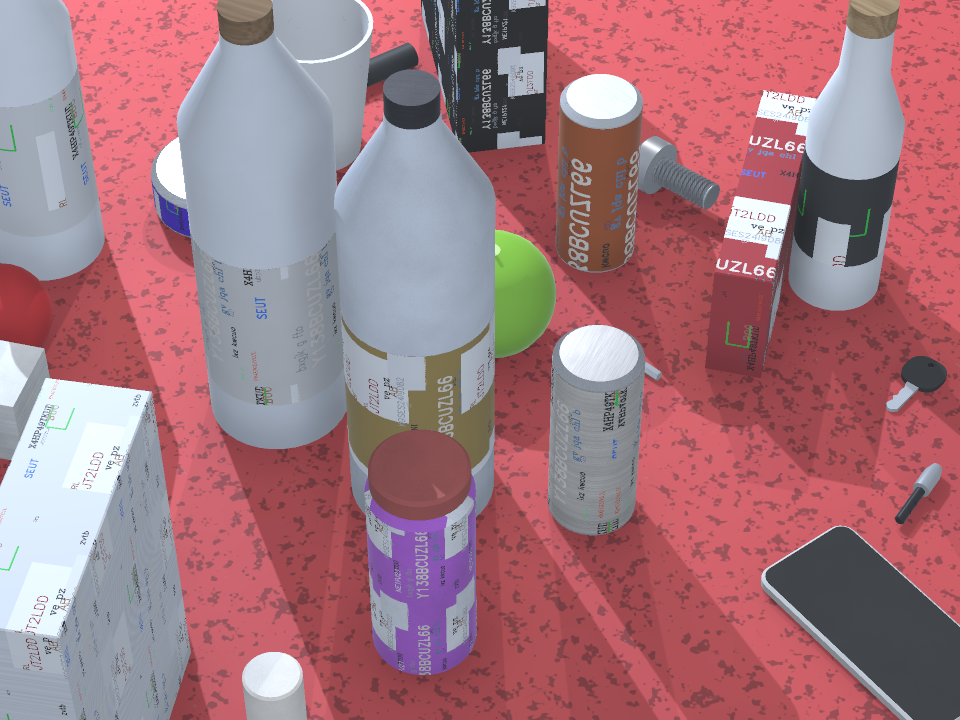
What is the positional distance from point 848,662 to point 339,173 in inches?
20.83

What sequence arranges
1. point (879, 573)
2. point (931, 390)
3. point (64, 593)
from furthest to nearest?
point (931, 390)
point (879, 573)
point (64, 593)

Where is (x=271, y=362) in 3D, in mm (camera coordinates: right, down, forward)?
(-125, 2, 1402)

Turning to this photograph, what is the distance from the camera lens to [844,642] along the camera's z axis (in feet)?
4.405

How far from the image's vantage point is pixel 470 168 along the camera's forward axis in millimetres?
1252

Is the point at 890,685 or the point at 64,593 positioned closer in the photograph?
the point at 64,593

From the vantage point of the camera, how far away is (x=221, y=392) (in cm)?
144.2

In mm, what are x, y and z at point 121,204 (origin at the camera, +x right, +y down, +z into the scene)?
(-248, -108, 1616)

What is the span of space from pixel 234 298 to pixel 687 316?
1.078 ft

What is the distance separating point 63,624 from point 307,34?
65.0cm

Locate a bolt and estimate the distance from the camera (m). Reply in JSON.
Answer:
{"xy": [672, 174], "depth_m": 1.598}

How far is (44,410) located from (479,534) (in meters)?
0.328

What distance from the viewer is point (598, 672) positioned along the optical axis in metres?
1.338

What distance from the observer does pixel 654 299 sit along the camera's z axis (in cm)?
155.0

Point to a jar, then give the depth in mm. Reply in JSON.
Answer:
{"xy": [421, 551], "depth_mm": 1251}

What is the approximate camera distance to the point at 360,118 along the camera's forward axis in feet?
5.327

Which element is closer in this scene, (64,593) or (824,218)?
(64,593)

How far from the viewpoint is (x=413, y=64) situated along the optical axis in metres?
1.710

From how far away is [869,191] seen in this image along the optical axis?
1.468 metres
